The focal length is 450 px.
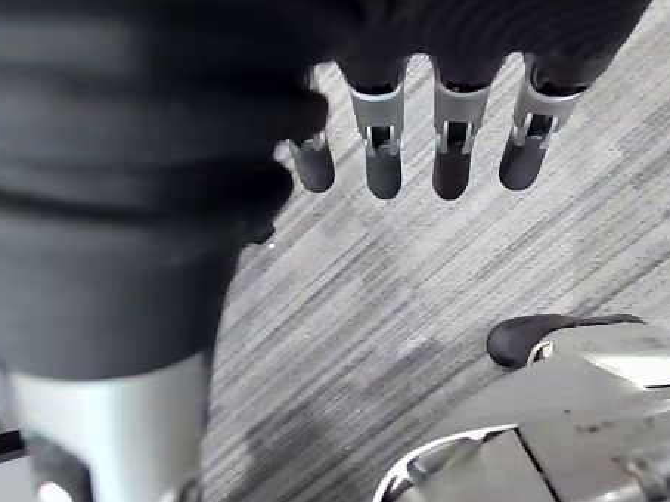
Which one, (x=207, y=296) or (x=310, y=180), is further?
(x=310, y=180)

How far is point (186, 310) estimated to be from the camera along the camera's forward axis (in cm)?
6.5

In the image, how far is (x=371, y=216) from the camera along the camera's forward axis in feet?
2.137

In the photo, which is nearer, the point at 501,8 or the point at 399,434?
the point at 501,8

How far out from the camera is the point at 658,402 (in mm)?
132

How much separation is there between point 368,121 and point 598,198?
484 mm

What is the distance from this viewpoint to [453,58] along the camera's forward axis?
0.099 metres

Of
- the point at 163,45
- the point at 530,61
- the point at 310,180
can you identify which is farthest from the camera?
the point at 310,180

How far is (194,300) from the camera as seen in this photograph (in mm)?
65

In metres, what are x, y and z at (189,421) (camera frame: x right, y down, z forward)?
(-0.025, 0.029, 0.077)

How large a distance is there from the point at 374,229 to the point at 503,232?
0.182m

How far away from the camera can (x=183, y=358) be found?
69 mm

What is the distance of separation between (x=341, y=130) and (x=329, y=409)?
1.366 ft

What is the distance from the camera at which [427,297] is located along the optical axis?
601 millimetres

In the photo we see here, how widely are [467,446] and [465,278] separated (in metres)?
0.458

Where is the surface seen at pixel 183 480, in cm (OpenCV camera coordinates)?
(-2.8, 4.3, 8.5)

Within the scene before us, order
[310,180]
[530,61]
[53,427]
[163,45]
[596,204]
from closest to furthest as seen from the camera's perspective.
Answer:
1. [163,45]
2. [53,427]
3. [530,61]
4. [310,180]
5. [596,204]

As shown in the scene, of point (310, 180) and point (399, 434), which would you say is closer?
point (310, 180)

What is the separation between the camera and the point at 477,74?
0.108 m

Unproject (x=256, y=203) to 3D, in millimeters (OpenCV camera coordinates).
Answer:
(-11, -7, 62)

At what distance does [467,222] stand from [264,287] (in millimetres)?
325

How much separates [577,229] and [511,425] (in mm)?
470

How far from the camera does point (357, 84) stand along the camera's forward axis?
141 mm
